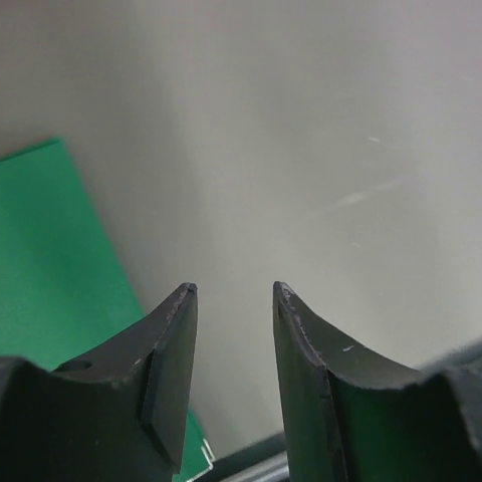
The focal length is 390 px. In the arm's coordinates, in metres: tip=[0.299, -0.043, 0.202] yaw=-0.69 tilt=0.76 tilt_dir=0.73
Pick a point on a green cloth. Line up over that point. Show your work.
Green cloth: at (15, 273)
Spot straight below the gripper: (205, 237)
Offset right in the picture: about -0.141 m
Offset up in the picture: about -0.019 m
Picture right, in the arm's axes = (cos(yaw), sin(yaw)) = (cos(-0.69), sin(-0.69)) = (0.771, -0.637)
Picture up, in the arm's axes = (-sin(yaw), cos(yaw)) = (0.637, 0.771)
Move = offset right * picture right + offset up * picture up = -0.141 * (0.771, -0.637) + (-0.019) * (0.637, 0.771) = (-0.121, 0.075) m
Target = tip + move = (0.299, -0.043) + (-0.121, 0.075) = (0.178, 0.032) m
Length of the move = sqrt((-0.121)^2 + 0.075^2) = 0.142 m
Already lined up (within 0.02 m)? 0.142 >= 0.02, so no
